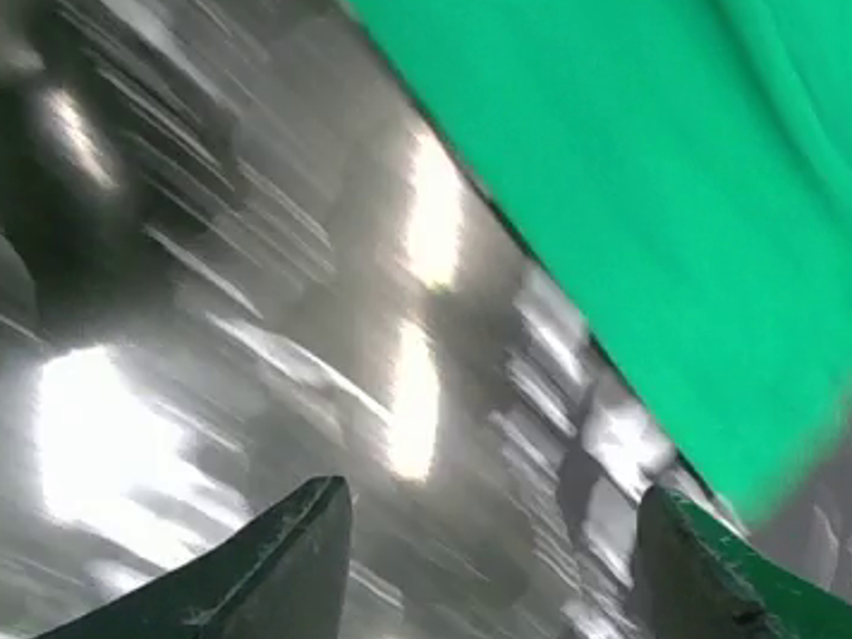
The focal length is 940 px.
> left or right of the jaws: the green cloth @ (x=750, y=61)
Right.
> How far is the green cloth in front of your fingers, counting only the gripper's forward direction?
Approximately 131 mm.
